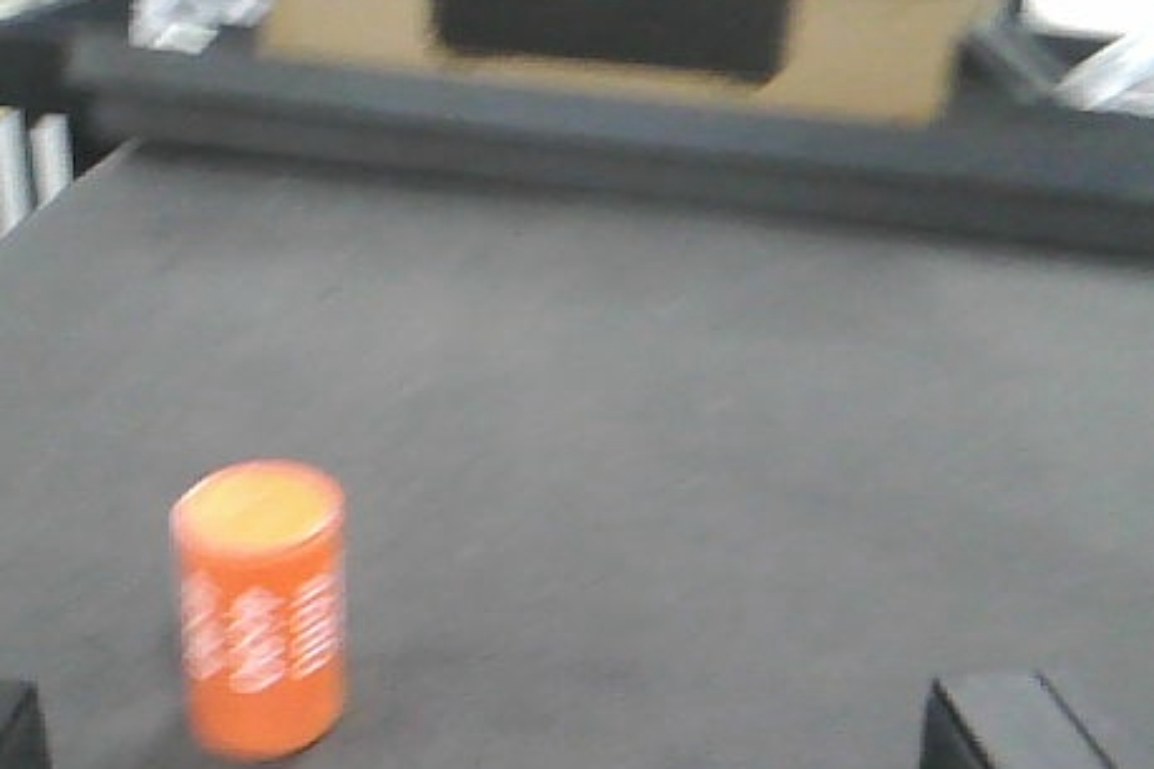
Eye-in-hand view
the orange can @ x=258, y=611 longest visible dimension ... 90 mm
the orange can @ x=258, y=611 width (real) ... 49 mm
